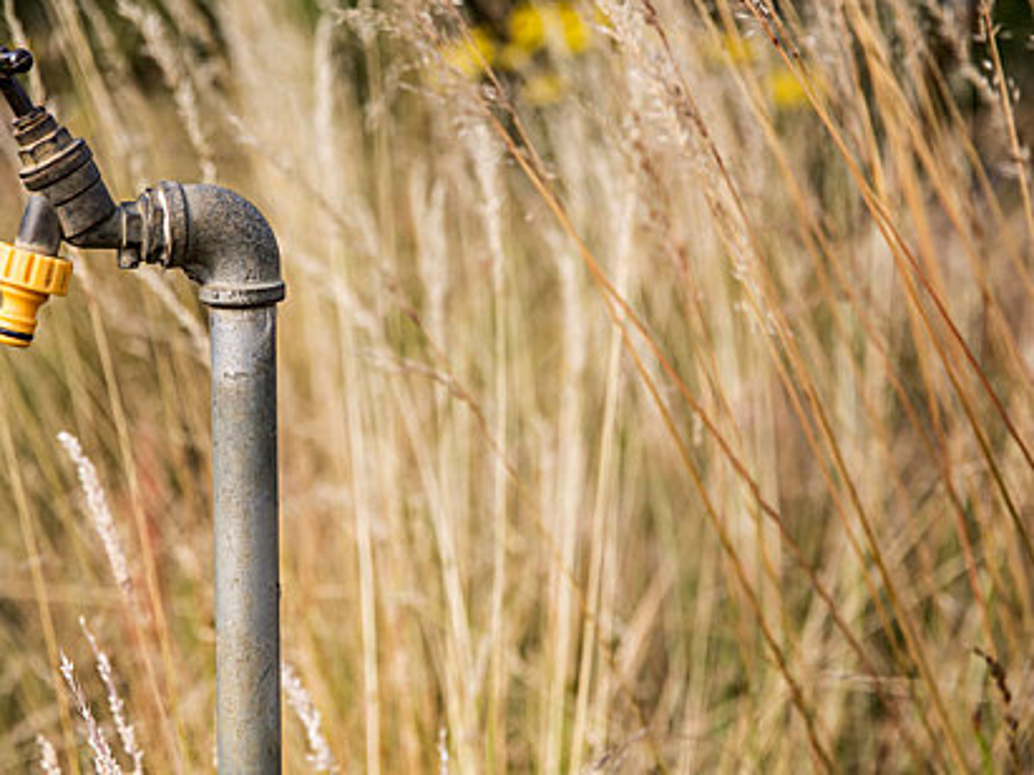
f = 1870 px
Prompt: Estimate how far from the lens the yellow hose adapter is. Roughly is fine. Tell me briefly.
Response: Somewhere near 74 cm.

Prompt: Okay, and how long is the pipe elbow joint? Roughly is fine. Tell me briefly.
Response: Maybe 7 cm.

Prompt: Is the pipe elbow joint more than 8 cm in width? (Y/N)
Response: N

